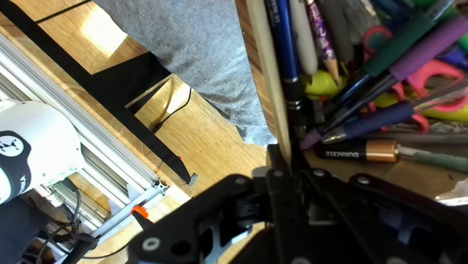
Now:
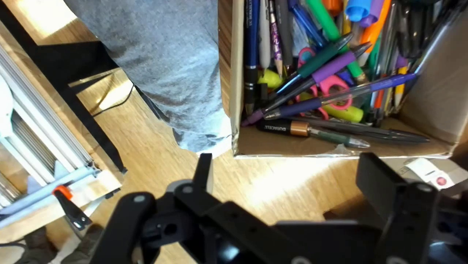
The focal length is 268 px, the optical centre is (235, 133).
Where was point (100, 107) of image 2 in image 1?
[168, 112]
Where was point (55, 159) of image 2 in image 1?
[126, 182]
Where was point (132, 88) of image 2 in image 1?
[190, 88]
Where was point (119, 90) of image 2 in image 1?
[180, 91]
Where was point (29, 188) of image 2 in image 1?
[112, 210]
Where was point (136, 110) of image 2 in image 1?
[200, 108]
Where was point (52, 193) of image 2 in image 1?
[131, 213]
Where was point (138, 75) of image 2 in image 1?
[190, 78]
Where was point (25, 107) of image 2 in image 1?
[89, 139]
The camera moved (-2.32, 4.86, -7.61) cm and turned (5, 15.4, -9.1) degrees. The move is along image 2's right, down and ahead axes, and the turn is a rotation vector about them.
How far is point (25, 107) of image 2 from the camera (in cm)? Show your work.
In image 1: (89, 139)
Lens distortion: small
With the camera's turn undone = (89, 139) rotated by (-5, -15.4, 9.1) degrees = (-25, 131)
Disparity in x = -25 - 25 = -50 px
Pixels from centre = -25 - 235 = -260 px
Depth = (focal length · move right - pixels from centre · move ahead) / disparity = (268 · (-2.32) - (-260) · (-7.61)) / (-50) = (-621.76 - 1978.6) / (-50) = -2600.36 / (-50) = 52.0 cm
